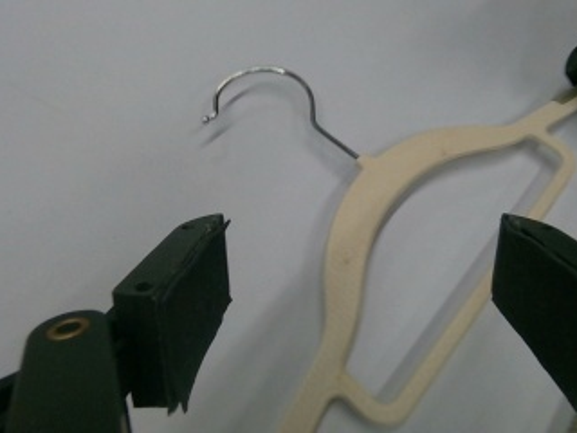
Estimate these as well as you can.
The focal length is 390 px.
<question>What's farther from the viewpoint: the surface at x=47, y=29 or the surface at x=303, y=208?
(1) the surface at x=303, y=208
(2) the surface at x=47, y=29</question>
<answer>(2)</answer>
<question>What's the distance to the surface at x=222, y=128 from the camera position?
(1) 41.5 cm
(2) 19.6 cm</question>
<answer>(2)</answer>
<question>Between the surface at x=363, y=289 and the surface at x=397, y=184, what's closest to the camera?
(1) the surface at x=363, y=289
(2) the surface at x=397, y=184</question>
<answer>(1)</answer>
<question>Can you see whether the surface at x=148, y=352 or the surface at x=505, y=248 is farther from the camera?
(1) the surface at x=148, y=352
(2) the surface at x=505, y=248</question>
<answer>(2)</answer>
